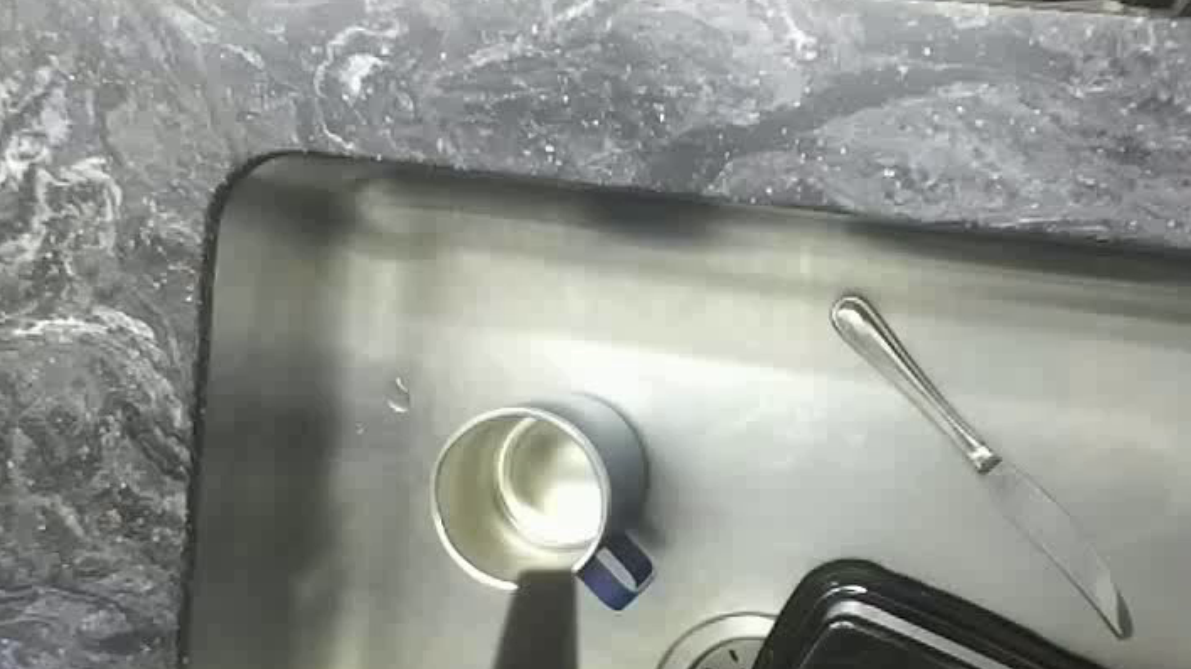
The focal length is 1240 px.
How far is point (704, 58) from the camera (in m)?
0.501
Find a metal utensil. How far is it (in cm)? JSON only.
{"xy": [1025, 501], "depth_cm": 64.2}
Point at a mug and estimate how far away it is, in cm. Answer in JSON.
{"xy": [538, 481], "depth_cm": 69.3}
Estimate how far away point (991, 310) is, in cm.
63.0
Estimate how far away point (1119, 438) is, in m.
0.628
